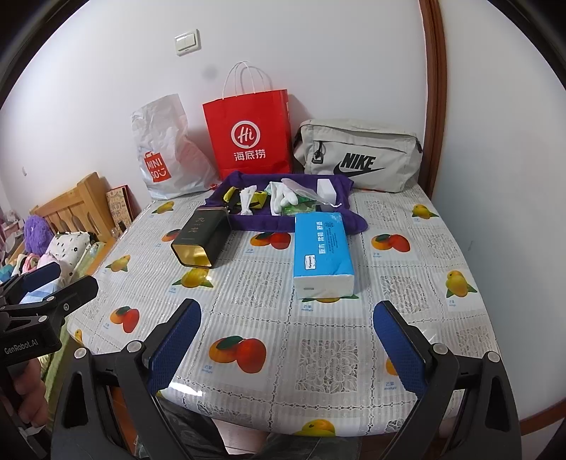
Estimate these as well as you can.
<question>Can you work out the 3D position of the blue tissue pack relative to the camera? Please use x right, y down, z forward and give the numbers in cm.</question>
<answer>(5.0, 4.2, 30.1)</answer>
